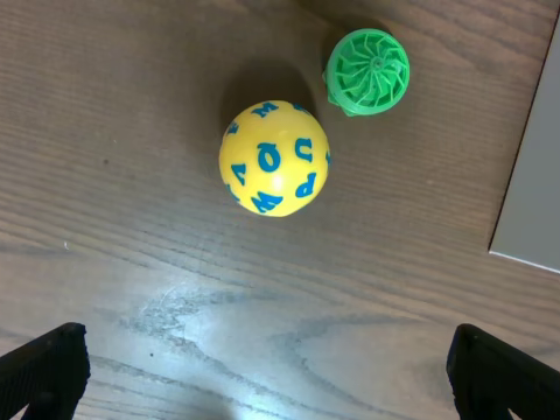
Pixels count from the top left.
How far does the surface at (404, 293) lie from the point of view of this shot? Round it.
0.28 m
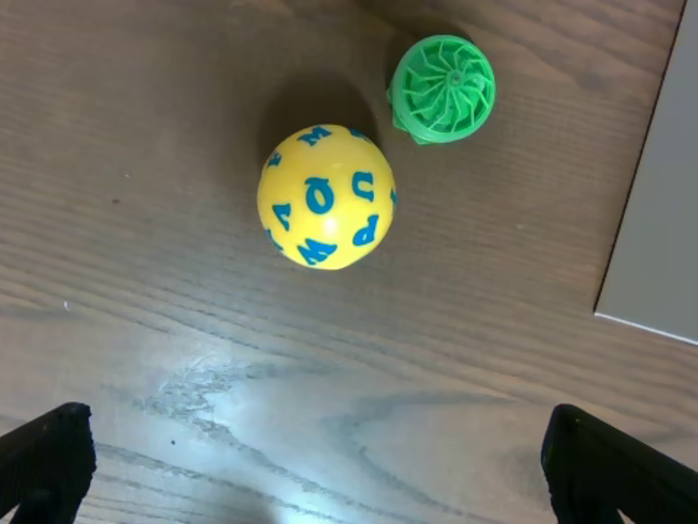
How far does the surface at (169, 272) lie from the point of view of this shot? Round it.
0.25 m
